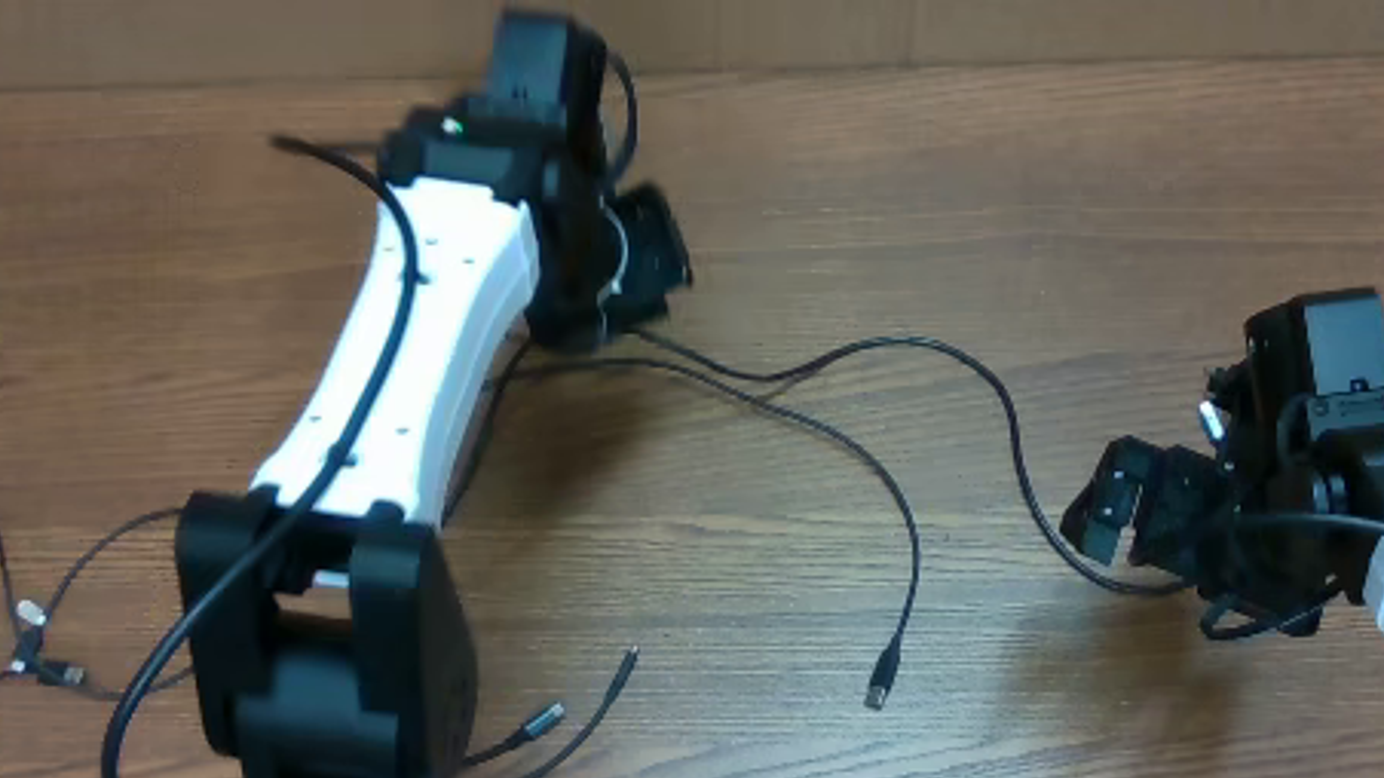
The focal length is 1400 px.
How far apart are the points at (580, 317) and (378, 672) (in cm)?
33.7
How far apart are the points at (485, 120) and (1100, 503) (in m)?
0.362
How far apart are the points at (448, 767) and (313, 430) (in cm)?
14.4
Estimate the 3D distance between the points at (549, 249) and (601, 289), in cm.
11.5
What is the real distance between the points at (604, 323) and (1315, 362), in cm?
38.8
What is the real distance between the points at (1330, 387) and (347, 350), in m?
0.420
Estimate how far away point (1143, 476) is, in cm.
74.7
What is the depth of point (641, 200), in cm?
79.3
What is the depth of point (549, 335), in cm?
80.6
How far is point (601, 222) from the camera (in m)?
0.747
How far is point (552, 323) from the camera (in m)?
0.806
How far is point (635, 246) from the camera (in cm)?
78.7
